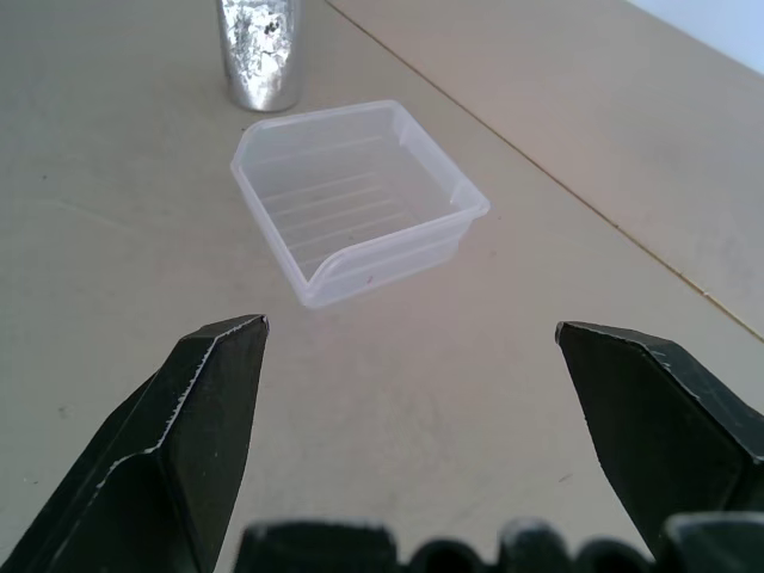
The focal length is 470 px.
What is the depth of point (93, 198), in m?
0.263
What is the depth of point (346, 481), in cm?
19.6
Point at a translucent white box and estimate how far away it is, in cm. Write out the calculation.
Pixel: (359, 203)
Edge pixels: (325, 110), (402, 277)
Apparent size = √((402 - 325)² + (277 - 110)²) = 184 px
Physical size ≈ 11.1 cm
Depth = focal length · physical size / apparent size = 470 · 11.1 / 184 = 28.4 cm
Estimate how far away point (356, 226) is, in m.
0.285
